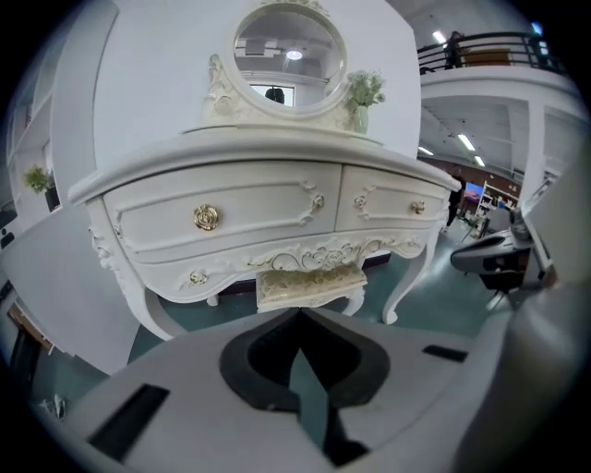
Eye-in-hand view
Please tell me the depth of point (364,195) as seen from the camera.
The camera is separated from point (364,195) by 9.2 in.
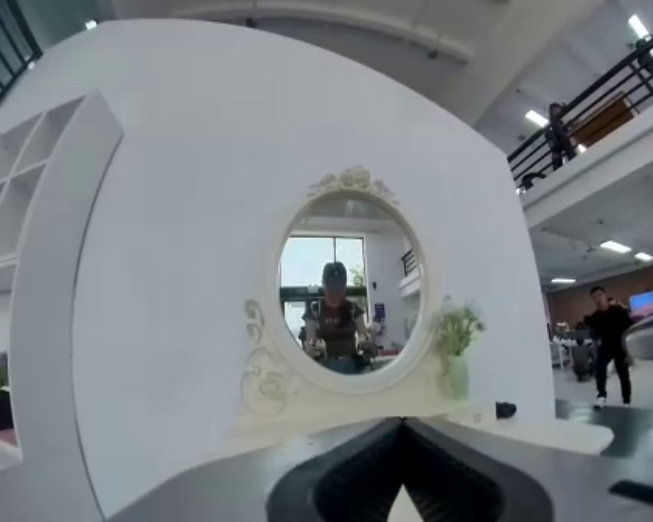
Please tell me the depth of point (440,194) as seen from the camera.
The camera is separated from point (440,194) by 33.3 in.
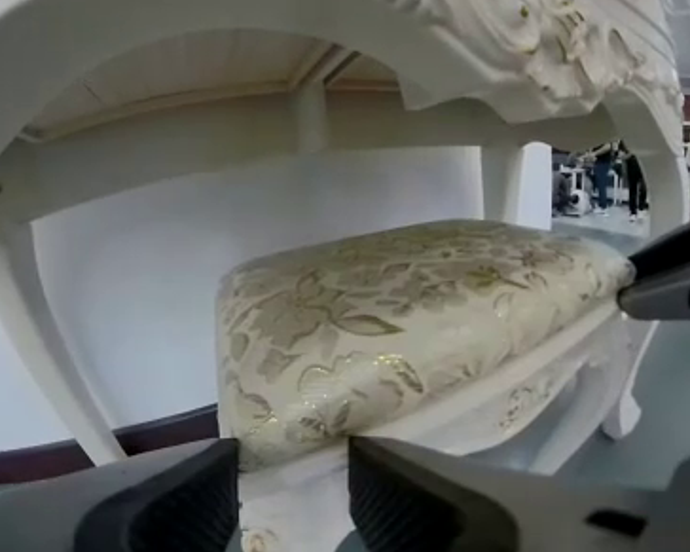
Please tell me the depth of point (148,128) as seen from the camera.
The camera is separated from point (148,128) by 10.9 in.
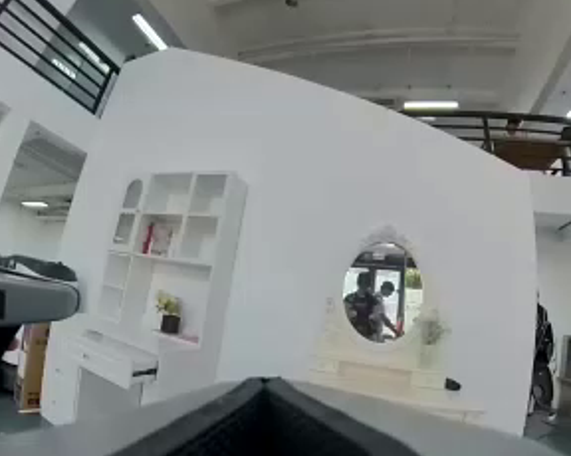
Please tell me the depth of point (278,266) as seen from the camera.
The camera is separated from point (278,266) by 74.8 in.
